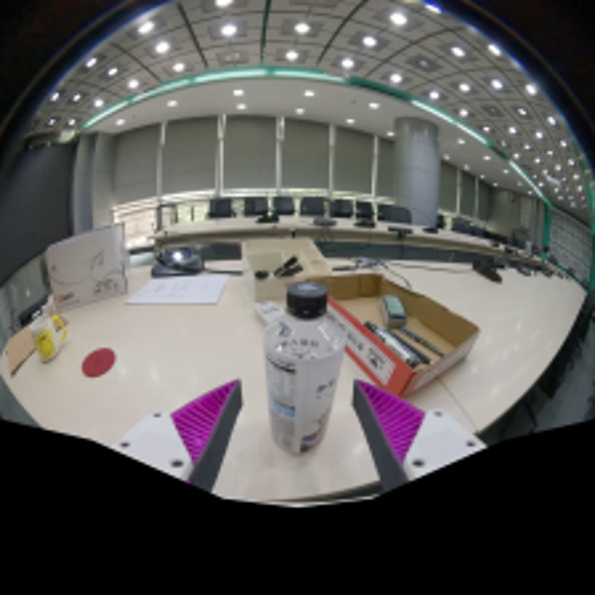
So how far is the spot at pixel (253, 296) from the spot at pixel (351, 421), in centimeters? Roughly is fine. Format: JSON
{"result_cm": 40}

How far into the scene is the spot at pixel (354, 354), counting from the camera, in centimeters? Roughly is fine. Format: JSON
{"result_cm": 38}

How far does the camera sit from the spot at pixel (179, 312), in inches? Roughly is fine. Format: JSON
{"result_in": 20}

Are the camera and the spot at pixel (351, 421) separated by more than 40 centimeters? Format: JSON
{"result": false}

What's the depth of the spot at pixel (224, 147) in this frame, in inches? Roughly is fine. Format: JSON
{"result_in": 164}

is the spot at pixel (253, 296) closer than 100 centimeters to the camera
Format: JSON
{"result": true}

